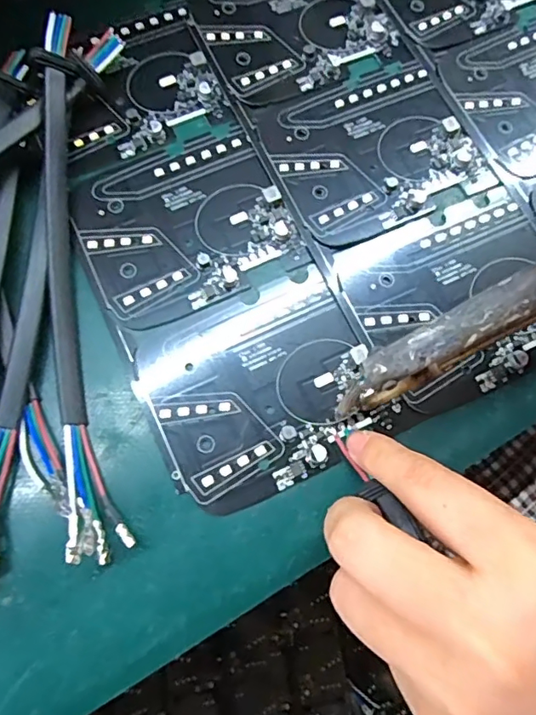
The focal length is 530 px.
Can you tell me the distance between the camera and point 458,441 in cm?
20.6

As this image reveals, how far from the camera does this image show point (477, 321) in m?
0.162

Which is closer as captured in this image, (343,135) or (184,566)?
(184,566)

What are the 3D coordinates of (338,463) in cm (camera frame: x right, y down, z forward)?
(2.7, 4.0, 20.2)

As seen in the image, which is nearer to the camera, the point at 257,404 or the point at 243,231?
the point at 257,404

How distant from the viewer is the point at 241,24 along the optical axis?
25.7 cm

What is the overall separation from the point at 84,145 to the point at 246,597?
20.2cm

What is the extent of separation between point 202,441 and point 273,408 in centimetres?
3.0

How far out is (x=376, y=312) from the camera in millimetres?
218

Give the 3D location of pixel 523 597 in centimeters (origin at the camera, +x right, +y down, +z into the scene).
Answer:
(6.2, 5.8, 12.9)

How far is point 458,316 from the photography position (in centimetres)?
16.5

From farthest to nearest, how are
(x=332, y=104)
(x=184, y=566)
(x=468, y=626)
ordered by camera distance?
(x=332, y=104), (x=184, y=566), (x=468, y=626)

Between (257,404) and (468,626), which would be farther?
(257,404)

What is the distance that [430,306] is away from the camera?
0.720 feet

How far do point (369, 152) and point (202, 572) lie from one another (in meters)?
0.190

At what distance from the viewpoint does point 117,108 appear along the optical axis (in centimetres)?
24.5

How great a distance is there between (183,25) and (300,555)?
247mm

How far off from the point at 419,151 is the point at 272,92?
0.074 metres

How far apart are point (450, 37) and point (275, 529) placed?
0.245 metres

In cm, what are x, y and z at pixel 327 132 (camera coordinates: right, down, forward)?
(2.7, -10.3, 24.4)

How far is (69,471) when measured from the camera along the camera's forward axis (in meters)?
0.191

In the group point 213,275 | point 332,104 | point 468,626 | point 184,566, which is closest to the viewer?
point 468,626

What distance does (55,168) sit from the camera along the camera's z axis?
222 millimetres
